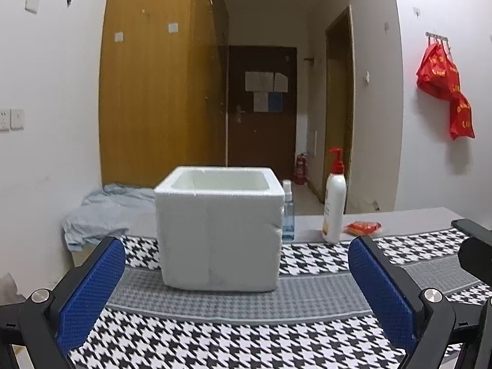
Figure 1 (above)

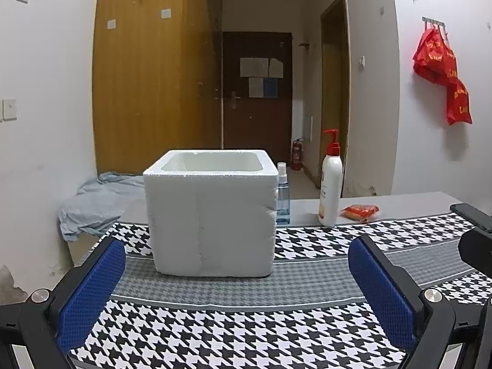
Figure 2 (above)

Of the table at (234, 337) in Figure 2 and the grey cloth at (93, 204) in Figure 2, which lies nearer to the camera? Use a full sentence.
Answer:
Between the table at (234, 337) in Figure 2 and the grey cloth at (93, 204) in Figure 2, the one closer to the camera is the table.
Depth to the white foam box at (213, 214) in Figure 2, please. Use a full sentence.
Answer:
The distance from the camera to the white foam box at (213, 214) in Figure 2 is 35 centimeters.
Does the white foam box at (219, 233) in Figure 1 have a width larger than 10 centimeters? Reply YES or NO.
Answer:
YES
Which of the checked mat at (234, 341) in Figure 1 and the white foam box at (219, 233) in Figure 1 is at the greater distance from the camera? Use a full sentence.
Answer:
Comparing the white foam box at (219, 233) in Figure 1 and the checked mat at (234, 341) in Figure 1, the more distant object is the white foam box.
